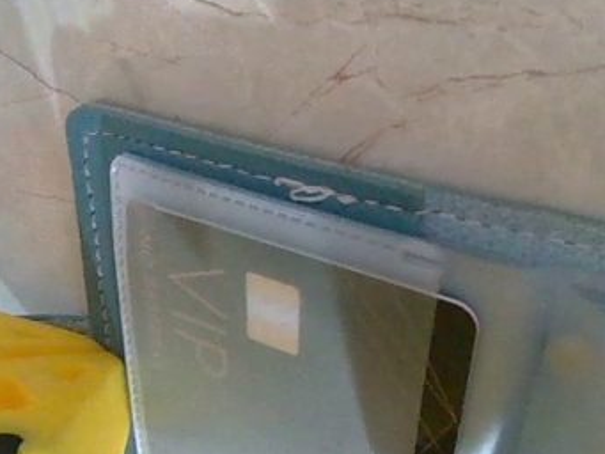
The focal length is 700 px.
the spot at pixel (27, 391) → the silvery card near (288, 433) length (cm) = 3.9
distance the spot at pixel (226, 203) to the spot at pixel (112, 305) (cm) = 3.4
the spot at pixel (226, 203) camera distance (cm) = 9.6
the silvery card near (288, 433) range from camera (cm) = 10.5
the spot at pixel (265, 240) depth from viewpoint (cm) = 9.4
